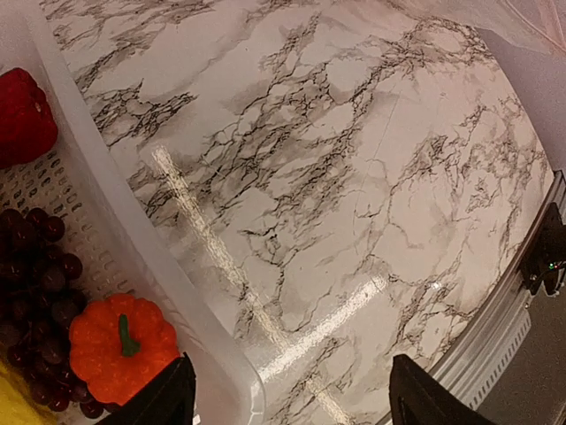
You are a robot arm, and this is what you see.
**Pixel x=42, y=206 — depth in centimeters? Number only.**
19.8

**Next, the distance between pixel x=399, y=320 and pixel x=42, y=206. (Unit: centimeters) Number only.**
36.1

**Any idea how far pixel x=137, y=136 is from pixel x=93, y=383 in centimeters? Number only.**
20.0

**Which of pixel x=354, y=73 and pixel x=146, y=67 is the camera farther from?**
pixel x=354, y=73

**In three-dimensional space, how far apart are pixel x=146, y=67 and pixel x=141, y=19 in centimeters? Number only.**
7.0

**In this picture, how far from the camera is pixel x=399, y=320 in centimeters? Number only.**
28.6

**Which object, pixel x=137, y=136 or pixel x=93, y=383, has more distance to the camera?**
pixel x=137, y=136

